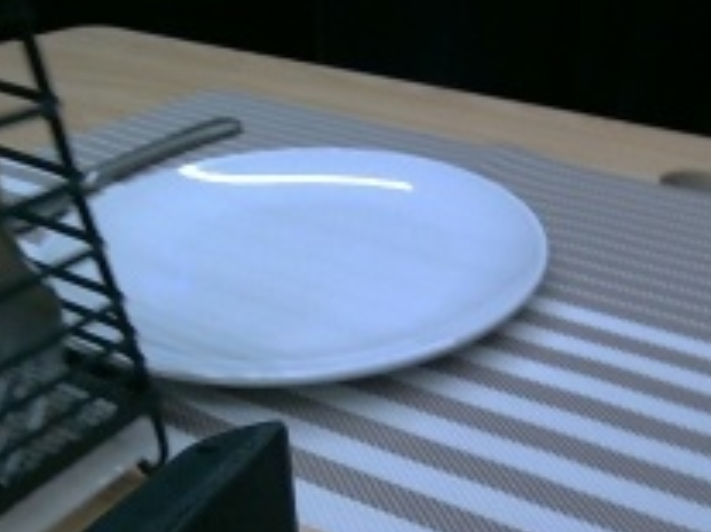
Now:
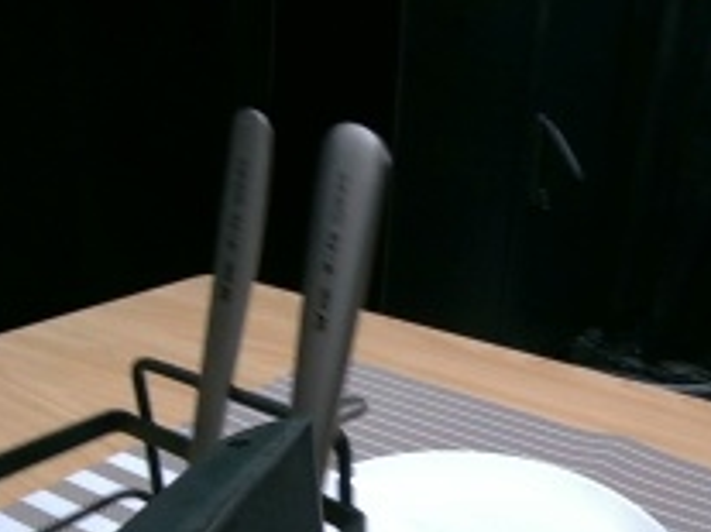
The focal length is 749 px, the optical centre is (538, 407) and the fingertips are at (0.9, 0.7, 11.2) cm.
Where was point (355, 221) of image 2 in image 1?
out of view
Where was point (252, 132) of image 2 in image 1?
out of view
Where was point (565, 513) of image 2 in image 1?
[418, 196]
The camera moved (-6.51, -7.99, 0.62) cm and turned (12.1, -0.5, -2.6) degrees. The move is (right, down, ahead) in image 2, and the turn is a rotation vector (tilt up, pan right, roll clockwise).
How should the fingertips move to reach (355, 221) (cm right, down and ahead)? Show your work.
Same point in image 1: out of view, so can't triangulate
Depth ~ 14.0 cm
Right of the camera = (x - centre x) * depth / focal length = (355 - 538) * 14.0 / 749 = -3.4 cm
Down from the camera = (y - centre y) * depth / focal length = (221 - 407) * 14.0 / 749 = -3.5 cm
Offset = (right, down, depth) - fingertips = (-3.4, -3.5, 14.0) - (0.9, 0.7, 11.2) = (-4.3, -4.2, 2.8) cm
Between the fingers? no
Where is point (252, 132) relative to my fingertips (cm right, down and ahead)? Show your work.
Same point in image 1: out of view, so can't triangulate
Depth ~ 14.6 cm
Right of the camera = (x - centre x) * depth / focal length = (252 - 538) * 14.6 / 749 = -5.6 cm
Down from the camera = (y - centre y) * depth / focal length = (132 - 407) * 14.6 / 749 = -5.4 cm
Offset = (right, down, depth) - fingertips = (-5.6, -5.4, 14.6) - (0.9, 0.7, 11.2) = (-6.5, -6.1, 3.4) cm
Between the fingers? no
